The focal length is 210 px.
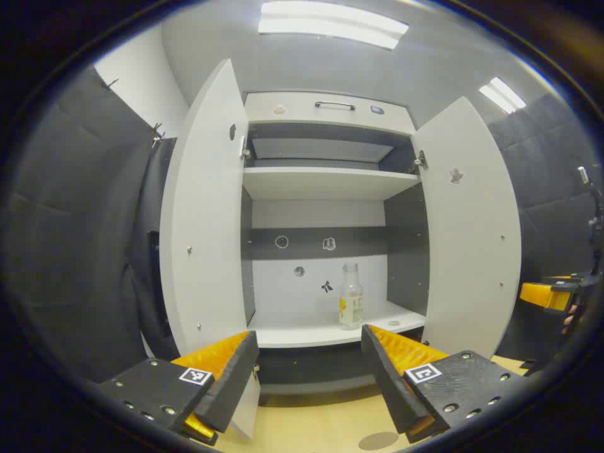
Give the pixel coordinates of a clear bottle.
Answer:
[351,296]

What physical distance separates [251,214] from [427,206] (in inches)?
21.96

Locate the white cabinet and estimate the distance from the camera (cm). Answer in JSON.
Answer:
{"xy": [328, 184], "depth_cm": 57.8}

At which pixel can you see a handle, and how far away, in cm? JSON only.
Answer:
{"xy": [334, 104], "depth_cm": 49.6}

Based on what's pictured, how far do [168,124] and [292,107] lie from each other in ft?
6.483

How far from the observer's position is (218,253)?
29.0cm

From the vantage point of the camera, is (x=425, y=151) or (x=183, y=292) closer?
(x=183, y=292)

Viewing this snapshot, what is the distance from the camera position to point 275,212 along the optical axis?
0.714 m

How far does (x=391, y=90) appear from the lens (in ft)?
5.542

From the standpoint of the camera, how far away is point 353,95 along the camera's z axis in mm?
509

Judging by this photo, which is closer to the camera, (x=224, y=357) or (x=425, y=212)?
(x=224, y=357)

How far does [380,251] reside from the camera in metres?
0.722

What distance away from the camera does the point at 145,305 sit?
685 millimetres

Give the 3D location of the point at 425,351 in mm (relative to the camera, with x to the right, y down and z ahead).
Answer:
(77, 88, 84)

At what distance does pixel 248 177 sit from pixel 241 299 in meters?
0.342

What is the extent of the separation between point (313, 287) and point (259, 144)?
592mm

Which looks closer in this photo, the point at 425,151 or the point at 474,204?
the point at 474,204

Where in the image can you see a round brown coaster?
(378, 440)

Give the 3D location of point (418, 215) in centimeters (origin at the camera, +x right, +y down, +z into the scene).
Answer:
(34.7, -3.9, 52.7)

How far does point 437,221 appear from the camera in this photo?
43.8 centimetres

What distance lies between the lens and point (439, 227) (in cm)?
43.2
